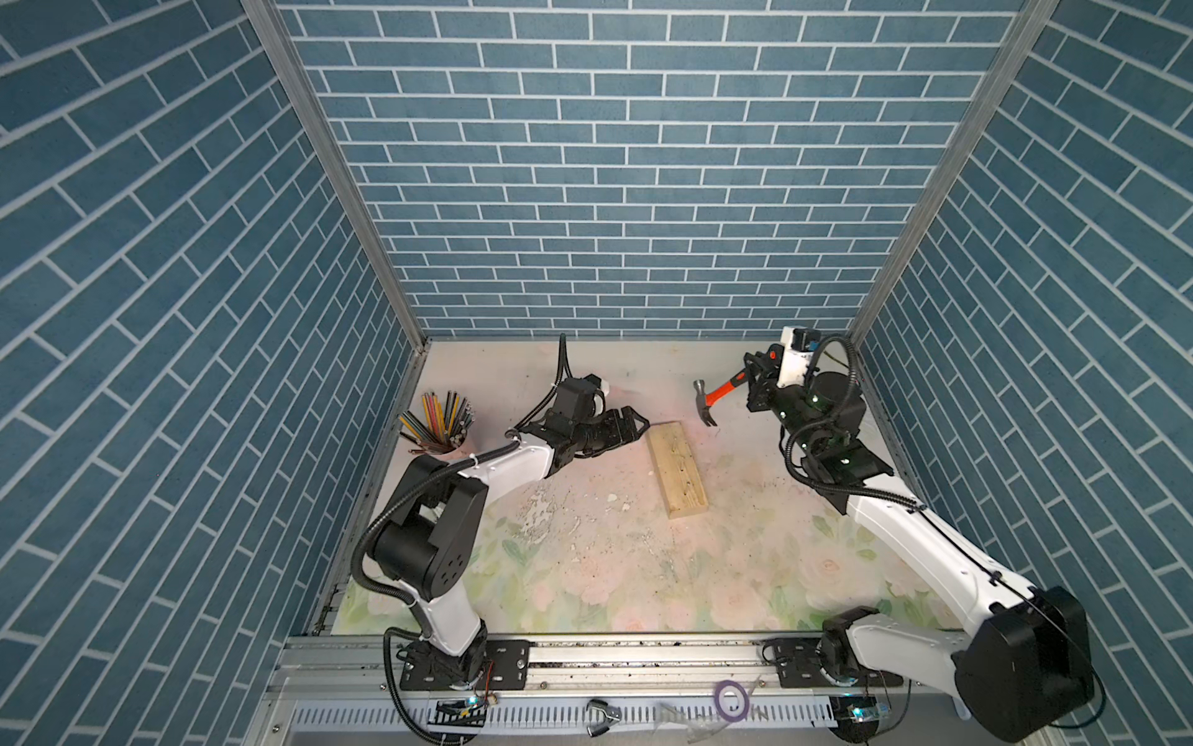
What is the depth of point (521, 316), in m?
1.210
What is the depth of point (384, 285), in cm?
110.0
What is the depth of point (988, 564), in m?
0.458
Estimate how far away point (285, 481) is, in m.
0.773
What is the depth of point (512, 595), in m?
0.823
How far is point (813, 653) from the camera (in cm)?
75.8
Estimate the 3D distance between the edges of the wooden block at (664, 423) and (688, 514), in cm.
20.5
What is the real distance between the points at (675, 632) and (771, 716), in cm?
18.3
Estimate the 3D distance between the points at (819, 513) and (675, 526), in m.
0.296
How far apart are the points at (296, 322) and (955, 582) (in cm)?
100.9
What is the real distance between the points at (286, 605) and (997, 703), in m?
0.979
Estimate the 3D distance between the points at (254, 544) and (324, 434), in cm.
22.9
